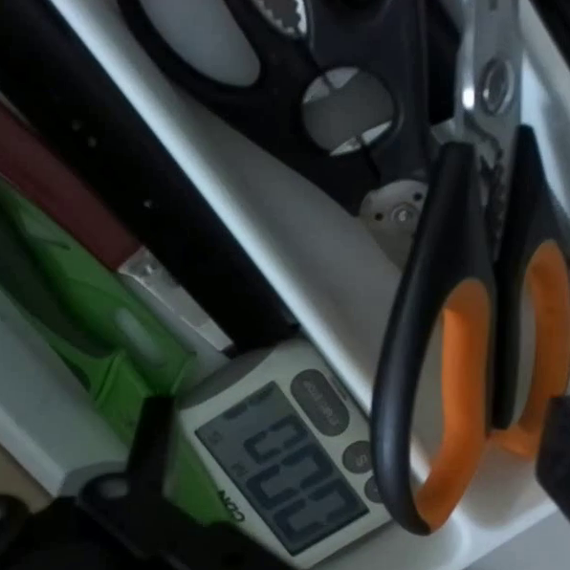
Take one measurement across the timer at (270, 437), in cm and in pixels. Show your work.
Real size ~ 8.1 cm
Edge pixels: (221, 368), (347, 546)
Size in the image = sqrt((347 - 221)**2 + (546 - 368)**2) = 218 px
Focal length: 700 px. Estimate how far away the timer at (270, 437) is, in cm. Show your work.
Depth = focal length * real size / size in the image = 700 * 8.1 / 218 = 26.0 cm
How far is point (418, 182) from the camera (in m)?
0.22
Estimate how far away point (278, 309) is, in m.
0.23
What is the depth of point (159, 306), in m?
0.24
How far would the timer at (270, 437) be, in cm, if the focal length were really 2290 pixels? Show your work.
Depth = focal length * real size / size in the image = 2290 * 8.1 / 218 = 85.1 cm
